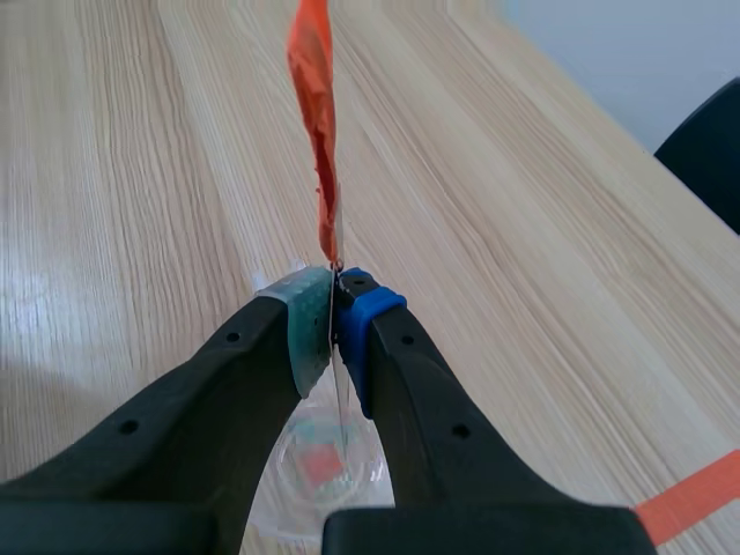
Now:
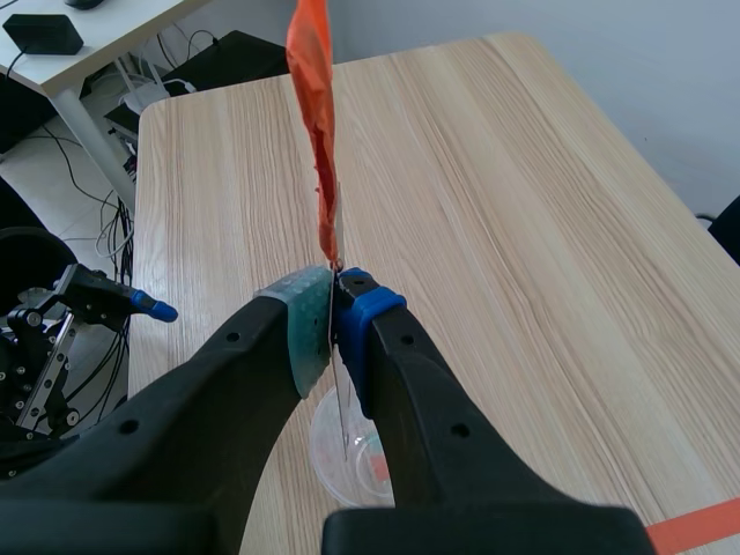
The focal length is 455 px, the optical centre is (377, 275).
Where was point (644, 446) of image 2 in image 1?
[639, 398]
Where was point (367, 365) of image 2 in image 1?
on the gripper
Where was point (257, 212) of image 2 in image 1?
[123, 144]
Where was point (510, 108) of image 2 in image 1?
[437, 38]
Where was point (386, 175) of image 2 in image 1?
[297, 102]
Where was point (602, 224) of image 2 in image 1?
[553, 156]
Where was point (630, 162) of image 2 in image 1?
[571, 94]
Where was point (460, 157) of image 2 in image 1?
[386, 85]
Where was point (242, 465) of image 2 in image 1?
on the gripper
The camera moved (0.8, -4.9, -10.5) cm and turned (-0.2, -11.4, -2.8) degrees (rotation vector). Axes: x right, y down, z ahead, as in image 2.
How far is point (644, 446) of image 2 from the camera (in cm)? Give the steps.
In image 1: (639, 398)
Lens distortion: small
Without the rotation = (639, 398) rotated by (0.2, 11.4, 2.8) degrees = (769, 432)
Parallax in x = 769 − 644 = 125 px
Pixels from centre = 769 − 377 = 392 px
Depth = (focal length × move right − pixels from centre × move ahead) / parallax = (455 × 0.8 − 392 × (-10.5)) / 125 = (364 − (-4116)) / 125 = 4480 / 125 = 35.8 cm
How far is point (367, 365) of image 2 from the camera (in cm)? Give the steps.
In image 1: it moves with the camera, so can't triangulate
Depth ≈ 10.3 cm
